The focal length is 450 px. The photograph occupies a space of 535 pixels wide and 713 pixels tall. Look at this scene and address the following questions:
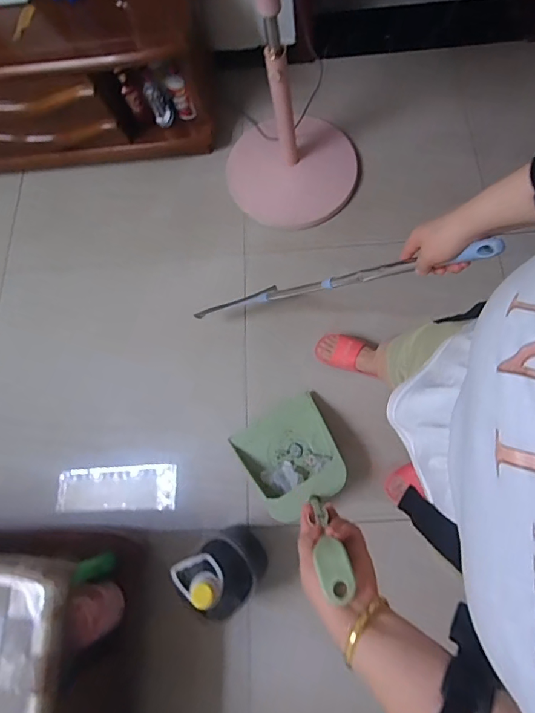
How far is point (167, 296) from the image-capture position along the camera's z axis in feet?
5.073

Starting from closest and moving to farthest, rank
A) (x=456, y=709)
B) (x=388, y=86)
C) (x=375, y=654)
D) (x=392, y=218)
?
(x=456, y=709) < (x=375, y=654) < (x=392, y=218) < (x=388, y=86)

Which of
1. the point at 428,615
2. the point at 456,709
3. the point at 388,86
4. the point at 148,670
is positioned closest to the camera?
the point at 456,709

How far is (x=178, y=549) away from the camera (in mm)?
1288

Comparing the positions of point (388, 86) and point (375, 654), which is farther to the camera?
point (388, 86)

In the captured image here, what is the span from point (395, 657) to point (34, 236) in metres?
1.580

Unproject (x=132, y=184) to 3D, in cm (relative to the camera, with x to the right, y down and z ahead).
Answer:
(-49.5, -65.8, 165.1)

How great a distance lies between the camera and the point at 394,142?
1.435m

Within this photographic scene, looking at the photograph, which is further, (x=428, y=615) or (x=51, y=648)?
(x=428, y=615)

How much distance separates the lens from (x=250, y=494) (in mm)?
1251

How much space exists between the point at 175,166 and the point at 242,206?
0.395 m

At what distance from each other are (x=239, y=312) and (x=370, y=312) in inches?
16.00

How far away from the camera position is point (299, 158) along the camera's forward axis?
1505mm

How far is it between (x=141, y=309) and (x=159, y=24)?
931 mm

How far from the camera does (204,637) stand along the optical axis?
1284 millimetres

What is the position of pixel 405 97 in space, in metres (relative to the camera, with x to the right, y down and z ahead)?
(0.561, -1.051, 1.652)

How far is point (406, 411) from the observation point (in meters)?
0.448

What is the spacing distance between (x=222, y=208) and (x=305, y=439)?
2.577ft

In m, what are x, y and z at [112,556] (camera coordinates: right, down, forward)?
(-0.359, 0.458, 1.180)

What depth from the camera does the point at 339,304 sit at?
1.366m

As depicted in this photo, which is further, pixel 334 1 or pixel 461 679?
pixel 334 1

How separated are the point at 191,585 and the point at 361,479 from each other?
19.93 inches

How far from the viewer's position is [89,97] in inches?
50.67
